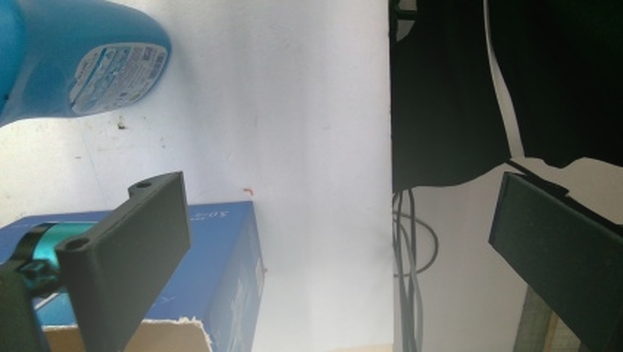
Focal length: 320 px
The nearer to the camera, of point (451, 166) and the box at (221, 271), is the box at (221, 271).
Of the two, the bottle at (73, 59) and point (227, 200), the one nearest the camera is the bottle at (73, 59).
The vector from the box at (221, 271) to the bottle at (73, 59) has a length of 153 mm.
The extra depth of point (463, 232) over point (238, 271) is 810 mm.
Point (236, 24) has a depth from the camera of 276 mm.
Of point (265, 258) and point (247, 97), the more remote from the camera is point (265, 258).
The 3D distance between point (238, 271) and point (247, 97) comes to 154 mm.
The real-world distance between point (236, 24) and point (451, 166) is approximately 304 mm.
